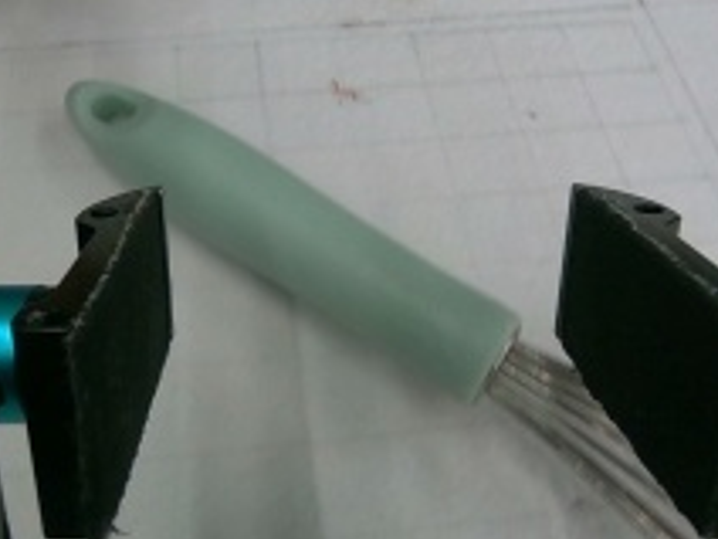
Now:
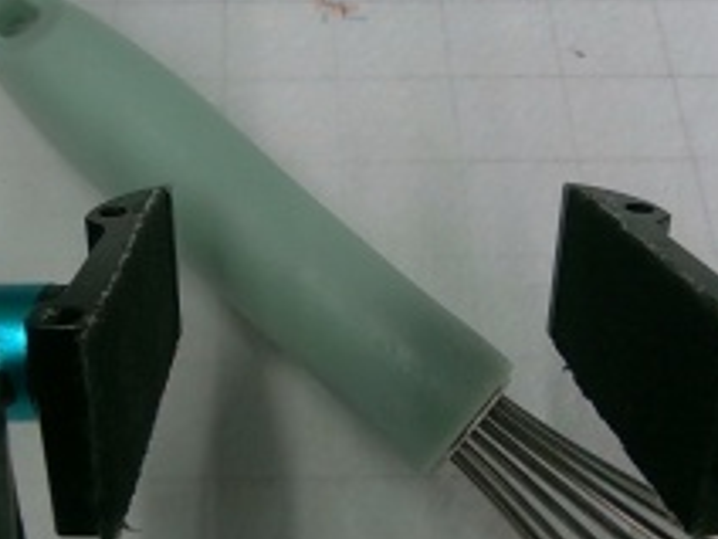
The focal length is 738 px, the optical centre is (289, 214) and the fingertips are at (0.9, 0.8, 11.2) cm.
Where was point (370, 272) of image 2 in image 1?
[406, 262]
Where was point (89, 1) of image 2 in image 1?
[165, 99]
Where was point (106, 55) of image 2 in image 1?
[190, 134]
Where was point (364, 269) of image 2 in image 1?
[402, 261]
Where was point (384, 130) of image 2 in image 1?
[397, 179]
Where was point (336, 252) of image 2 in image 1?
[383, 254]
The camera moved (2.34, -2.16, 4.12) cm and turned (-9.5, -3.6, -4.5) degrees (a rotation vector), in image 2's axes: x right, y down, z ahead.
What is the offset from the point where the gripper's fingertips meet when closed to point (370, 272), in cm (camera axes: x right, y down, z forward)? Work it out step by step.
Same point in image 1: (406, 262)
Lens distortion: small
Corrected for the turn = (406, 262) rotated by (9.5, 3.6, 4.5) degrees = (455, 150)
Parallax in y = 150 - 272 = -122 px
Pixels from centre = 150 - 214 = -64 px
Depth = (focal length · move down - pixels from centre · move ahead) / parallax = (738 · (-2.16) - (-64) · 4.12) / (-122) = (-1594.08 - (-263.68)) / (-122) = -1330.4 / (-122) = 10.9 cm
Right of the camera = (x - centre x) · depth / focal length = (370 - 289) · 10.9 / 738 = 1.2 cm
Down from the camera = (y - centre y) · depth / focal length = (272 - 214) · 10.9 / 738 = 0.9 cm
From the fingertips = (right, down, depth) - fingertips = (1.2, 0.9, 10.9) - (0.9, 0.8, 11.2) = (0.3, 0.1, -0.3) cm
Between the fingers? yes
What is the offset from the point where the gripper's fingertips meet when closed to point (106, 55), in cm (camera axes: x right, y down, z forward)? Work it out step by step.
Same point in image 1: (190, 134)
Lens distortion: small
Corrected for the turn = (190, 134) rotated by (9.5, 3.6, 4.5) degrees = (246, 2)
Parallax in x = 246 - 106 = 140 px
Pixels from centre = 246 - 289 = -43 px
Depth = (focal length · move right - pixels from centre · move ahead) / parallax = (738 · 2.34 - (-43) · 4.12) / 140 = (1726.92 - (-177.16)) / 140 = 1904.08 / 140 = 13.6 cm
Right of the camera = (x - centre x) · depth / focal length = (106 - 289) · 13.6 / 738 = -3.4 cm
Down from the camera = (y - centre y) · depth / focal length = (55 - 214) · 13.6 / 738 = -2.9 cm
From the fingertips = (right, down, depth) - fingertips = (-3.4, -2.9, 13.6) - (0.9, 0.8, 11.2) = (-4.3, -3.7, 2.4) cm
Between the fingers? no
